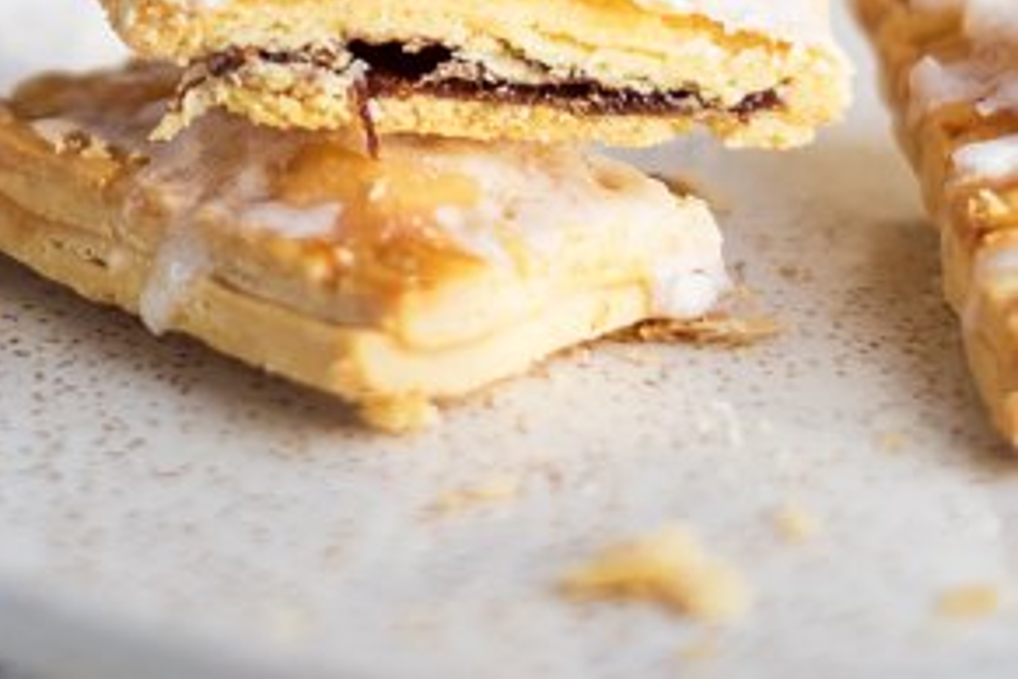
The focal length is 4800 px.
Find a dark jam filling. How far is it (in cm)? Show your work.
Pixel: (488, 89)
Endpoints: (215, 61), (767, 110)
Size in the image = sqrt((767 - 215)^2 + (110 - 61)^2) = 554 px
Real size: about 5.7 cm
Distance from the camera = focal length * real size / size in the image = 4800 * 5.7 / 554 = 49.4 cm
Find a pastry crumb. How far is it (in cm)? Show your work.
Pixel: (662, 575)
Endpoints: (571, 568), (750, 589)
Size in the image = sqrt((750 - 571)^2 + (589 - 568)^2) = 180 px
Real size: about 1.7 cm
Distance from the camera = focal length * real size / size in the image = 4800 * 1.7 / 180 = 45.3 cm
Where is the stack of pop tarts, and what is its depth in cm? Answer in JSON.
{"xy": [393, 106], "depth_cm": 48.8}
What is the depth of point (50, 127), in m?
0.51
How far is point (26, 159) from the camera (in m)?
0.50
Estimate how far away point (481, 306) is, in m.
0.47
